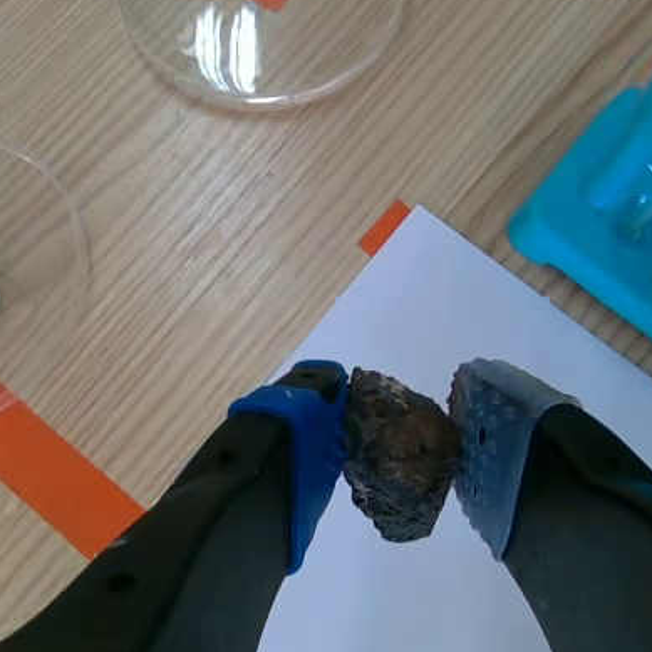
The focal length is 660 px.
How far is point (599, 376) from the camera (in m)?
0.187
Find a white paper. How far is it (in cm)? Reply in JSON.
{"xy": [535, 310], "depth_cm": 19.0}
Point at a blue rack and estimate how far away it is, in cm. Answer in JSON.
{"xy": [589, 225], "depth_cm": 17.9}
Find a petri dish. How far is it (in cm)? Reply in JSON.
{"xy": [304, 74], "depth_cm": 20.4}
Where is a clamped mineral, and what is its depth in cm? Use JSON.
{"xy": [398, 468], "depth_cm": 13.5}
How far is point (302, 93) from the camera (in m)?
0.203
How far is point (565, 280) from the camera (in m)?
0.192
